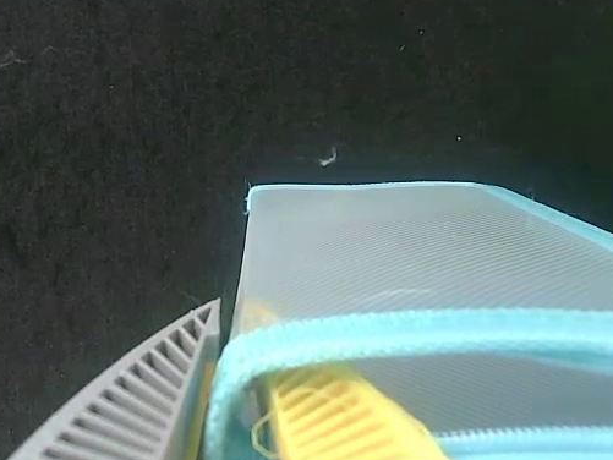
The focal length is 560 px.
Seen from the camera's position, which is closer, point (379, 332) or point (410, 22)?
point (379, 332)

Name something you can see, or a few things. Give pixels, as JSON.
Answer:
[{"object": "blue pouch", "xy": [420, 255]}]

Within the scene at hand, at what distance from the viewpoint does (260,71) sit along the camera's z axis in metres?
0.295

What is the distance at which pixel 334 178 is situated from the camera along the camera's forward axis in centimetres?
28.8

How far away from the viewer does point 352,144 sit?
0.290 meters

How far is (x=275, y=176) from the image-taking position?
0.946 ft

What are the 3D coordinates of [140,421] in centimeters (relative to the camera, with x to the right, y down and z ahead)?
(-2.8, 3.2, 9.3)

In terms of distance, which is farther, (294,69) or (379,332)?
(294,69)

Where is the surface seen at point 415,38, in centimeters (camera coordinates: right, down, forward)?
(5.7, -10.1, 29.9)

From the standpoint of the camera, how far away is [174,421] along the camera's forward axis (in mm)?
93

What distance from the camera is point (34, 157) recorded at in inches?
11.44

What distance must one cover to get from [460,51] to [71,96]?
0.682 ft

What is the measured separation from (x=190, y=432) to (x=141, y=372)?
0.048ft

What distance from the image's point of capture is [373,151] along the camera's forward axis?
29.0 centimetres

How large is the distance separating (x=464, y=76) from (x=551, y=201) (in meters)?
0.078

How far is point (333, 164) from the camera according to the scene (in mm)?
289

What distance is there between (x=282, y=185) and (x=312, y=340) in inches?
7.40
